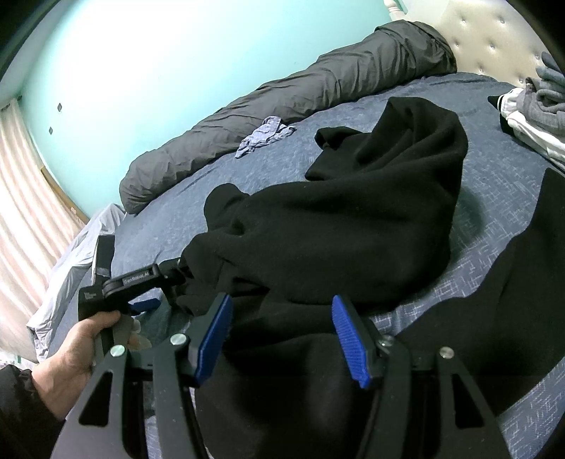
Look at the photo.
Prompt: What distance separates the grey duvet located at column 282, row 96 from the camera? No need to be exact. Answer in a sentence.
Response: The depth at the grey duvet located at column 282, row 96 is 687 mm.

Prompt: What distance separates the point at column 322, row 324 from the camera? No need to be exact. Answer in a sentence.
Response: The depth at the point at column 322, row 324 is 144 mm.

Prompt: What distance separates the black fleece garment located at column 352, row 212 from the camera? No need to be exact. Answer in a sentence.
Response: The depth at the black fleece garment located at column 352, row 212 is 142 mm.

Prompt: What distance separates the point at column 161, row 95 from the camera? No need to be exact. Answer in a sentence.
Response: The depth at the point at column 161, row 95 is 854 mm.

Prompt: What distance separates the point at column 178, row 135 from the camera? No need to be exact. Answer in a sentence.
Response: The depth at the point at column 178, row 135 is 1017 mm.

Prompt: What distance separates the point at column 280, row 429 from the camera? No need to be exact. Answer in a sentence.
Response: The depth at the point at column 280, row 429 is 99 mm.

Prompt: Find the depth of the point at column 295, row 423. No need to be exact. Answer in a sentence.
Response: The camera sees the point at column 295, row 423 at a depth of 99 mm.

